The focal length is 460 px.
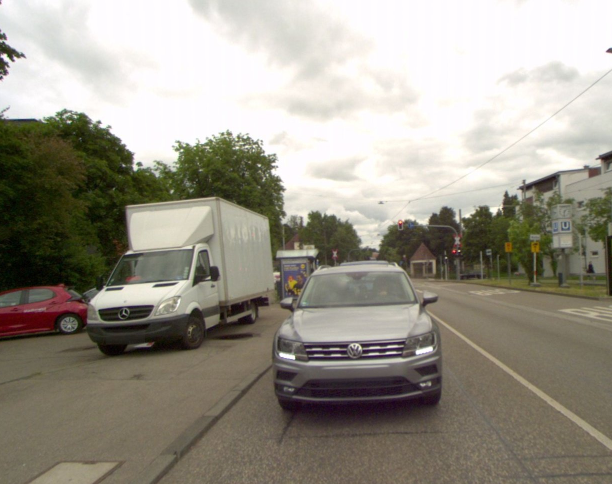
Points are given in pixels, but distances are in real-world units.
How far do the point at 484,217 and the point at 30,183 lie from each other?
182 feet

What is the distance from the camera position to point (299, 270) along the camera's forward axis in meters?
23.3

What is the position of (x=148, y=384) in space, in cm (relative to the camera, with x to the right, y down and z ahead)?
(-237, 222, 726)

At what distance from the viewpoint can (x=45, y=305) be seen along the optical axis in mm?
13880

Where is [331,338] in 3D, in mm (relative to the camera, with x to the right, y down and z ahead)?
(293, 987, 4593)

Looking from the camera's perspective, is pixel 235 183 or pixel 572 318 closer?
pixel 572 318

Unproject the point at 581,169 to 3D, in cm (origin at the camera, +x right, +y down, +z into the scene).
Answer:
(2889, -756, 4479)

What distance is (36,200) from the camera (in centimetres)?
1740

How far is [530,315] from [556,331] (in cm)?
394

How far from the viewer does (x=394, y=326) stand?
482 cm

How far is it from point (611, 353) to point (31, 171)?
61.0ft

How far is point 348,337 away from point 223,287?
689 cm

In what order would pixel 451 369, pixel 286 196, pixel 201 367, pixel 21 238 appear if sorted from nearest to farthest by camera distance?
pixel 451 369
pixel 201 367
pixel 21 238
pixel 286 196

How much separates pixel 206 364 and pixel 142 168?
28.0m

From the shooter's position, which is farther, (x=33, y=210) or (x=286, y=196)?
(x=286, y=196)

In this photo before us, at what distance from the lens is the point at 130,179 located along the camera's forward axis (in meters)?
26.6

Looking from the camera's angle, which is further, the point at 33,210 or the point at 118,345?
the point at 33,210

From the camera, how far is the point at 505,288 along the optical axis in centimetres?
2798

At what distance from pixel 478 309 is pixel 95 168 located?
19.8 m

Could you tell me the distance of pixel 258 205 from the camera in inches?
1943

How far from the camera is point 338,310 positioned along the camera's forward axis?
22.2 ft

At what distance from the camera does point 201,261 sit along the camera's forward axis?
11270 mm

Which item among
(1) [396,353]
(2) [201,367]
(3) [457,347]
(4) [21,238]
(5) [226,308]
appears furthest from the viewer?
(4) [21,238]
